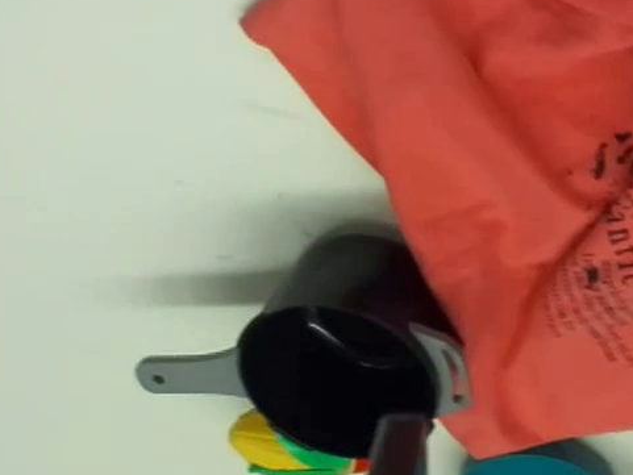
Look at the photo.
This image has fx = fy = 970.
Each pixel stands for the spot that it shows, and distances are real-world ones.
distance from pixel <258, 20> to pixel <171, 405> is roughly 12.4 in
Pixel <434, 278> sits 21.0 in from the camera.
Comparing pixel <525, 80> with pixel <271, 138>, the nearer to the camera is pixel <525, 80>.
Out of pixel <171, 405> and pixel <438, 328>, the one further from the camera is pixel <171, 405>.
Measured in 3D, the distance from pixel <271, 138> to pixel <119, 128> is 3.5 in.
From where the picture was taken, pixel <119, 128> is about 23.2 in away.
